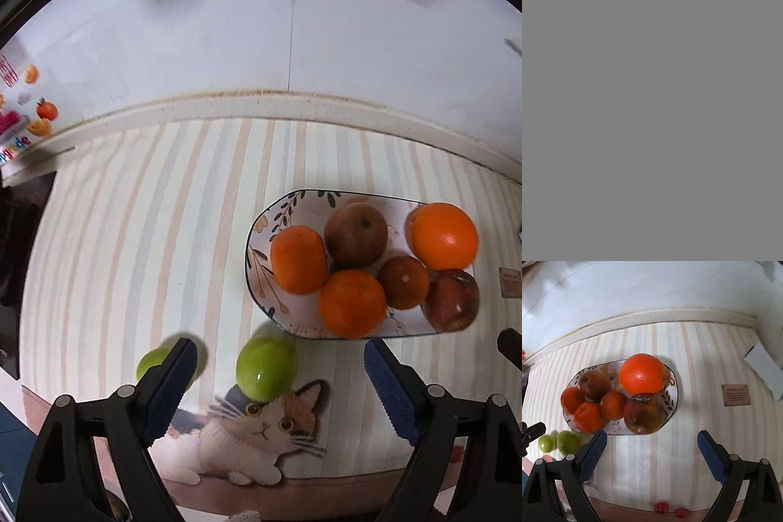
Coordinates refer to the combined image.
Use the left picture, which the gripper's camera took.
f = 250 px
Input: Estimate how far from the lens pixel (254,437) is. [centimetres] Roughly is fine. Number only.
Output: 21
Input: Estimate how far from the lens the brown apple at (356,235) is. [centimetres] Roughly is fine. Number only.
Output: 20
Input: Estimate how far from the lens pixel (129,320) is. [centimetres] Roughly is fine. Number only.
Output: 26
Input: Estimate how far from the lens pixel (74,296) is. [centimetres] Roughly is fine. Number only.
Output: 27
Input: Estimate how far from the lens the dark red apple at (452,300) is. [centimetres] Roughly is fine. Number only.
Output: 18
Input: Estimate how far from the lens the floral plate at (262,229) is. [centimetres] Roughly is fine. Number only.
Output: 26
